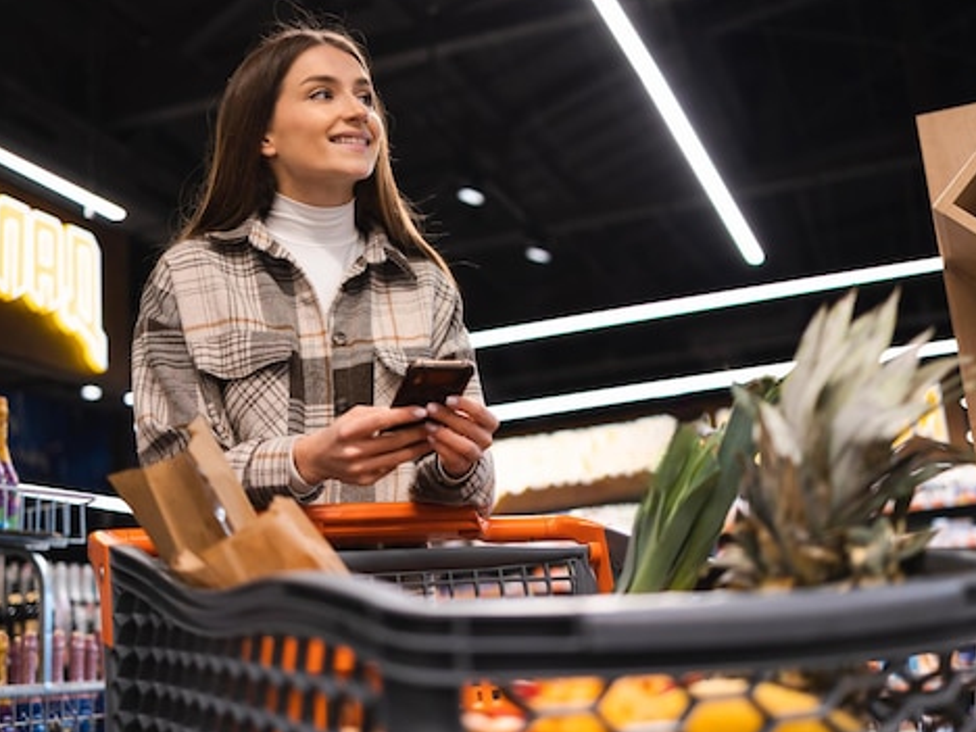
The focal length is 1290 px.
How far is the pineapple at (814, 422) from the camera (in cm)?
85.1
